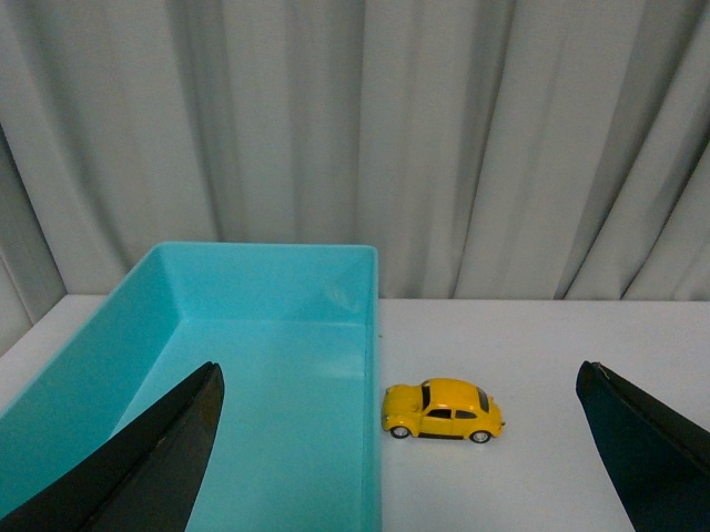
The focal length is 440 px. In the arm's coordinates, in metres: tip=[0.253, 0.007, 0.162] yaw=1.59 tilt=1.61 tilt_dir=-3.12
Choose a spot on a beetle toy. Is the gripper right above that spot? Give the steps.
Beetle toy: pixel (443, 409)
Where the gripper would land: below the image
Error right in the image ≈ 0.073 m
Error up in the image ≈ 0.201 m
Image right, in the arm's axes = (cos(yaw), sin(yaw)) = (cos(1.59), sin(1.59)) = (-0.019, 1.000)
Image up, in the arm's axes = (-sin(yaw), cos(yaw)) = (-1.000, -0.019)
Move = error right × image right + error up × image up = 0.073 × (-0.019, 1.000) + 0.201 × (-1.000, -0.019) = (-0.202, 0.069) m
Target = tip + move = (0.253, 0.007) + (-0.202, 0.069) = (0.051, 0.076) m
Length of the move = √((-0.202)² + 0.069²) = 0.213 m
Lined up (within 0.02 m)? 0.213 ≥ 0.02, so no
